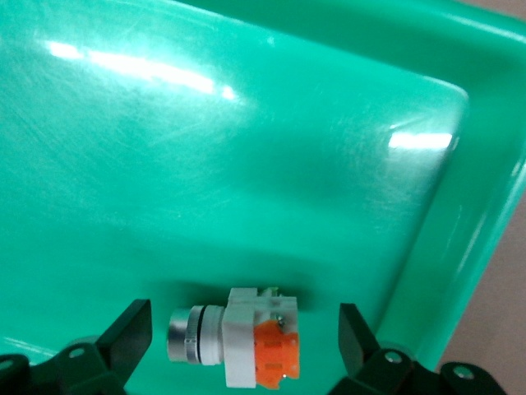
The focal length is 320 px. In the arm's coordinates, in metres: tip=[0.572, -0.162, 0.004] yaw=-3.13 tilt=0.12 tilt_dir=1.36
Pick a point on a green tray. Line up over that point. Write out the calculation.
Green tray: at (325, 151)
Spot straight below the gripper: (245, 321)
Offset right in the picture ≈ 0.040 m
Offset up in the picture ≈ 0.086 m
Picture right, in the arm's axes = (cos(yaw), sin(yaw)) = (cos(-3.13), sin(-3.13)) = (-1.000, -0.012)
Picture up, in the arm's axes = (-sin(yaw), cos(yaw)) = (0.012, -1.000)
Move = offset right × picture right + offset up × picture up = 0.040 × (-1.000, -0.012) + 0.086 × (0.012, -1.000) = (-0.039, -0.086) m
New position = tip + move = (0.572, -0.162) + (-0.039, -0.086) = (0.533, -0.248) m
Distance to move = √((-0.039)² + (-0.086)²) = 0.094 m
Already lined up (within 0.02 m)? 0.094 ≥ 0.02, so no
